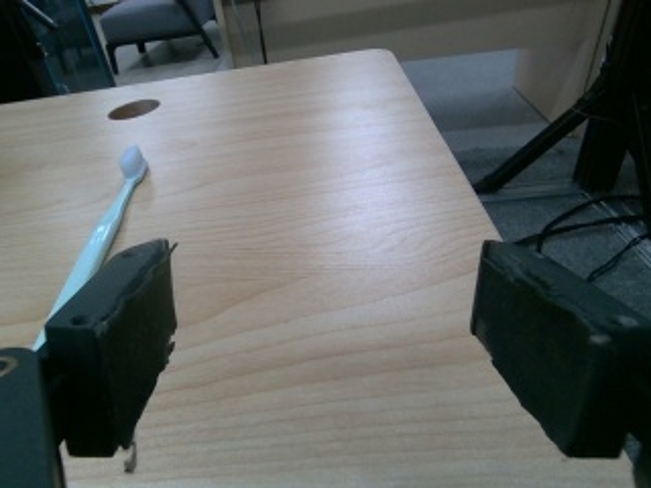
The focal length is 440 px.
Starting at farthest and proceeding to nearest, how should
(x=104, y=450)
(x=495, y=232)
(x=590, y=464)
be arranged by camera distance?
(x=495, y=232) > (x=590, y=464) > (x=104, y=450)

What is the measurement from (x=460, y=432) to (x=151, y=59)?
10.910 ft

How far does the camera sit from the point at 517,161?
1329 millimetres

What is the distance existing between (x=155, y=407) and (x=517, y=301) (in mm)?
121

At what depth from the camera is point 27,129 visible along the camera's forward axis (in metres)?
0.40

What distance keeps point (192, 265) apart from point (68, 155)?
208 millimetres

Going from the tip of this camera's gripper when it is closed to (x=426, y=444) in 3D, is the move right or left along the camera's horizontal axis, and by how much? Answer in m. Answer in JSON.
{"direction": "right", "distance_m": 0.030}

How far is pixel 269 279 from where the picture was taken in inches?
7.66

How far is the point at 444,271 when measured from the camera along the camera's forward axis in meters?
0.19

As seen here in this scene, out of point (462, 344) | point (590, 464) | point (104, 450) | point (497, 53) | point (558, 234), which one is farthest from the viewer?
point (497, 53)

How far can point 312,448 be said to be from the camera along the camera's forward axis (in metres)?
0.13

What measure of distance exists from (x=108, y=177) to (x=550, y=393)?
0.972ft

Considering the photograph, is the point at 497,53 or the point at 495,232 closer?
the point at 495,232

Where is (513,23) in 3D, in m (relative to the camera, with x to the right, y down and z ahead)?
(0.583, -0.688, 1.423)

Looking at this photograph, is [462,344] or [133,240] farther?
[133,240]

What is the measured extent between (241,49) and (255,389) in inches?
51.14

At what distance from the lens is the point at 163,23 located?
251.3cm

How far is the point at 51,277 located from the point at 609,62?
130.7 centimetres

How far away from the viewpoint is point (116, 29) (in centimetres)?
248.7

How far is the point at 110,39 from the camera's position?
2509mm

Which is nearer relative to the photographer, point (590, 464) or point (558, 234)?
point (590, 464)

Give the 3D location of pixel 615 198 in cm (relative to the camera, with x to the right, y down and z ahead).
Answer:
(78.4, -12.5, 126.5)

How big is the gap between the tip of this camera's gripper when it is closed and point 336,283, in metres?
0.08

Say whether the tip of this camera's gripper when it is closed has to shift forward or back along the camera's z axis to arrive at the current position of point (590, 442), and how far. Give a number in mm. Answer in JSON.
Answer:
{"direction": "back", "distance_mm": 41}

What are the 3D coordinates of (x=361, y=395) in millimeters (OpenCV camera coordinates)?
(11, 49, 145)

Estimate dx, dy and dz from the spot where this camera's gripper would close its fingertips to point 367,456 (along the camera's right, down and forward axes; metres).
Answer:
(0.013, 0.055, 0.017)

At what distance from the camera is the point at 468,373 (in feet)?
0.49
